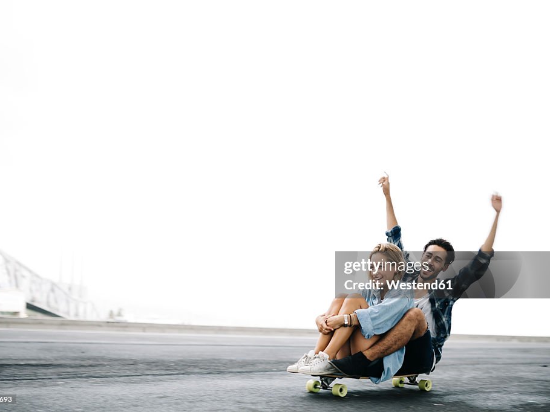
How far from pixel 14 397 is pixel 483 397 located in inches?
135

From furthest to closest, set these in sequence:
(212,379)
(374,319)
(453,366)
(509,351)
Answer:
1. (509,351)
2. (453,366)
3. (212,379)
4. (374,319)

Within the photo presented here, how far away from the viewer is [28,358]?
20.5 ft

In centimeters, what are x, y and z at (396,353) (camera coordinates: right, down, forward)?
(87, 106, 423)

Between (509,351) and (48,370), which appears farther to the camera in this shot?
(509,351)

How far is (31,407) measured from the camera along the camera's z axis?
336 centimetres

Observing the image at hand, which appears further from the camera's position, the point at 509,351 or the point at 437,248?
the point at 509,351

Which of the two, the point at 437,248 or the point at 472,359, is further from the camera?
the point at 472,359

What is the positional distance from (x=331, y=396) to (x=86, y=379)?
6.55ft

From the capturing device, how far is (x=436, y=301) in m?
4.47

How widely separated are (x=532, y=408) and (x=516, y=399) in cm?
47

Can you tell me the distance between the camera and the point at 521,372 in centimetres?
742

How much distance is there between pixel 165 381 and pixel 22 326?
33.0ft

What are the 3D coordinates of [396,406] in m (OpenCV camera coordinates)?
(0.81, 1.34, 3.96)

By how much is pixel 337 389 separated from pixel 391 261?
99 centimetres

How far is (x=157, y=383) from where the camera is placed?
4706mm

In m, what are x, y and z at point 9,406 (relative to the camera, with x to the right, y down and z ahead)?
(-1.50, 1.14, 3.35)

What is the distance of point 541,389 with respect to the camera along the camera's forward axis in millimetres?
5403

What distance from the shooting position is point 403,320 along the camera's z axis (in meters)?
4.16

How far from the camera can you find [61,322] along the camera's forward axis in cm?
1451

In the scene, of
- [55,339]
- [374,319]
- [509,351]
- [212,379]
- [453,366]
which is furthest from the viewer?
[509,351]

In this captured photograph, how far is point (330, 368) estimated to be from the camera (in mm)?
4047

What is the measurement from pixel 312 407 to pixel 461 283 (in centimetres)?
147
